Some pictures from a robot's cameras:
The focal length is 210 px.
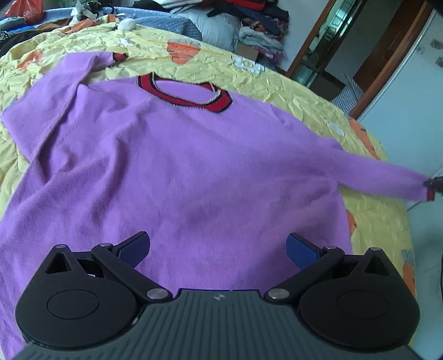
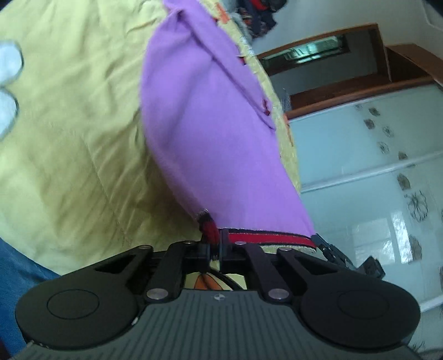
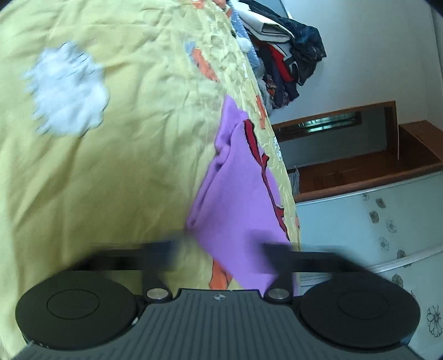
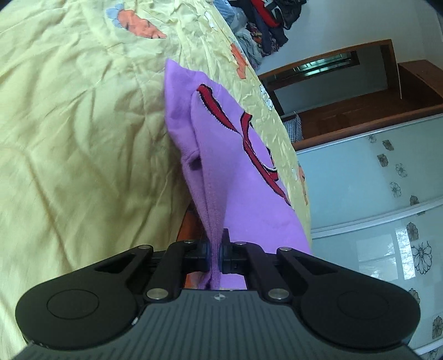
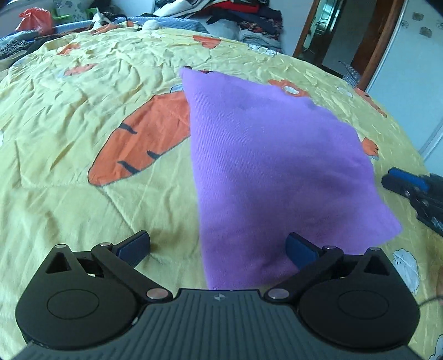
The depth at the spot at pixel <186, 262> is fourteen centimetres.
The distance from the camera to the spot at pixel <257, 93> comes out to twenty-five centimetres.
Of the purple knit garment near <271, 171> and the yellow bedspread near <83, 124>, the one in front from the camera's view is the purple knit garment.
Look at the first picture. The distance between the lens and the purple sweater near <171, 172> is twenty-four centimetres.
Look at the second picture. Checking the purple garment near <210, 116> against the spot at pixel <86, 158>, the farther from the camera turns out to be the purple garment near <210, 116>.
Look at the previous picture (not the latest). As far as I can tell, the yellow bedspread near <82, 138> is thirteen centimetres from the camera.
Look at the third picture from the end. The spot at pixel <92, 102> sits eleven centimetres from the camera.
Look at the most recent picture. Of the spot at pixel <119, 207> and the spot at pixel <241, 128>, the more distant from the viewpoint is the spot at pixel <241, 128>.
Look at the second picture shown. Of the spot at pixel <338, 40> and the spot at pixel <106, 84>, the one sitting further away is the spot at pixel <338, 40>.
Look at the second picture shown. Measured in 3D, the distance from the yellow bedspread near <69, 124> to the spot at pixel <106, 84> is five centimetres.
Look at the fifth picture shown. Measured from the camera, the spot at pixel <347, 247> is fifteen centimetres away.
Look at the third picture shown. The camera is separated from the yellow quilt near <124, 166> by thirteen centimetres.
